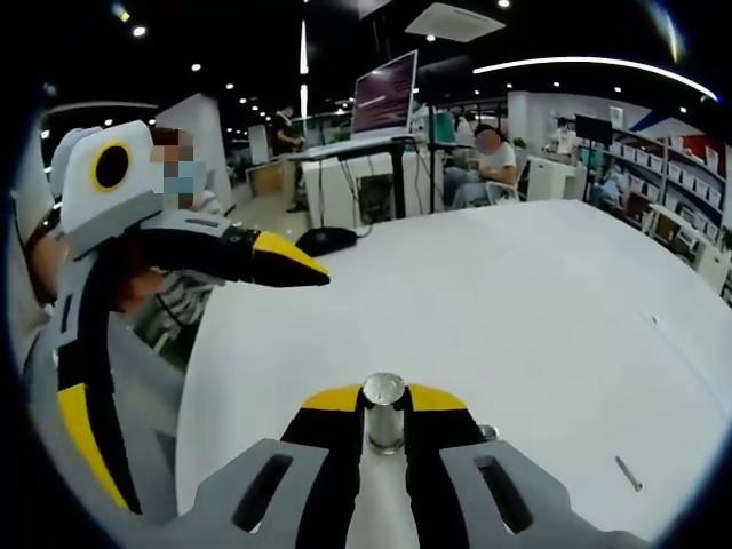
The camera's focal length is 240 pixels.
<question>distance from camera to the surface at 203,418?
A. 53 cm B. 15 cm C. 28 cm</question>
<answer>B</answer>
<question>distance from camera to the surface at 532,112?
A. 365 cm B. 781 cm C. 534 cm</question>
<answer>A</answer>
<question>distance from camera to the surface at 384,243?
A. 41 cm B. 20 cm C. 29 cm D. 59 cm</question>
<answer>A</answer>
<question>distance from camera to the surface at 508,112?
A. 409 cm B. 894 cm C. 86 cm D. 187 cm</question>
<answer>A</answer>
<question>distance from camera to the surface at 577,209?
A. 98 cm B. 58 cm</question>
<answer>B</answer>
<question>distance from camera to the surface at 575,265?
A. 31 cm B. 59 cm</question>
<answer>A</answer>
